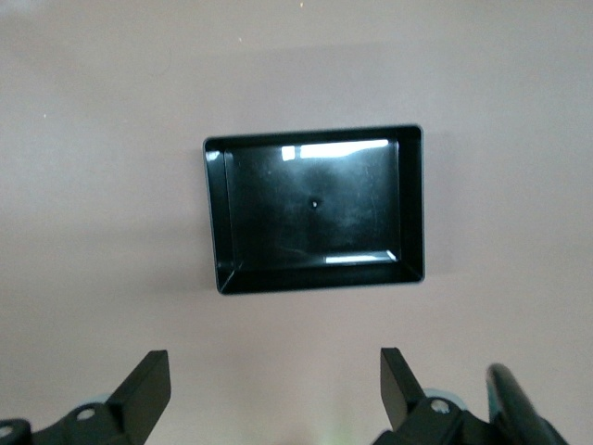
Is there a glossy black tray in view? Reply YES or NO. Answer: YES
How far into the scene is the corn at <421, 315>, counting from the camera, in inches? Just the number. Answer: not in frame
